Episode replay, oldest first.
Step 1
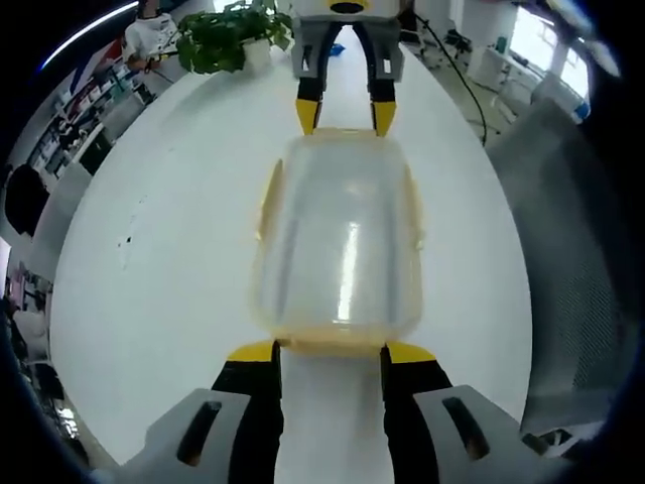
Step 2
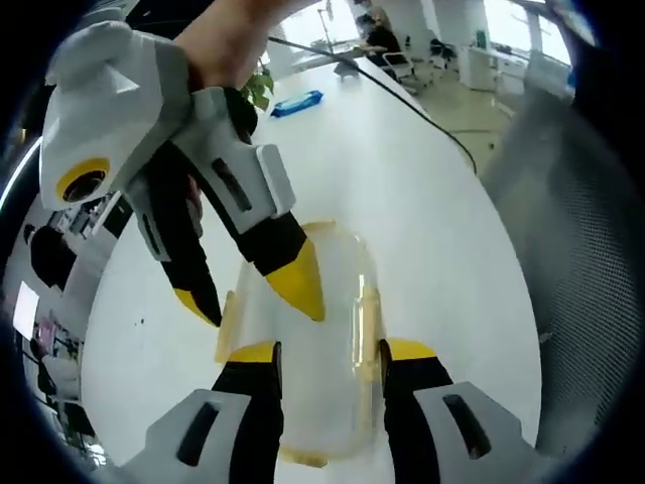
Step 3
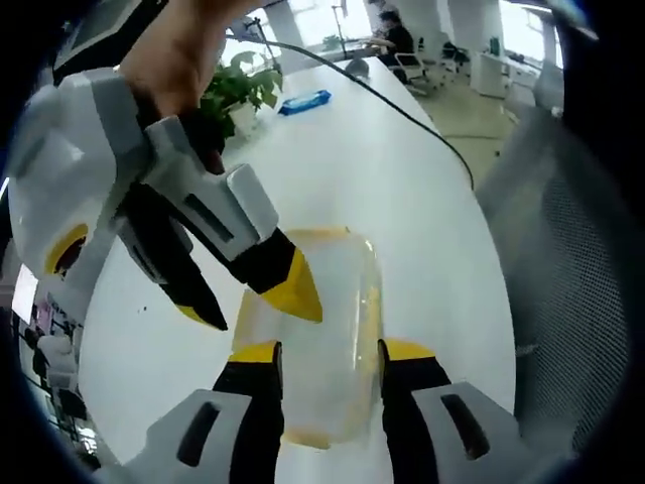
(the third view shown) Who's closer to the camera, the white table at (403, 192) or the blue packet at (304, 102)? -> the white table
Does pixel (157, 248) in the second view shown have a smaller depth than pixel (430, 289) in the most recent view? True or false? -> true
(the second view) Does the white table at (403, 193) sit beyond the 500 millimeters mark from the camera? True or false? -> false
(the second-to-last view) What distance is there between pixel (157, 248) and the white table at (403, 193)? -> around 276 millimeters
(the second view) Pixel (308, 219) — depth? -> around 290 millimeters
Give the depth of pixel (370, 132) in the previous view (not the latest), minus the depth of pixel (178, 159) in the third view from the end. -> 76 millimeters
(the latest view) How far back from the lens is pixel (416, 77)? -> around 2580 millimeters
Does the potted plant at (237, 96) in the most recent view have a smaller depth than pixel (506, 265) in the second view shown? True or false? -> false
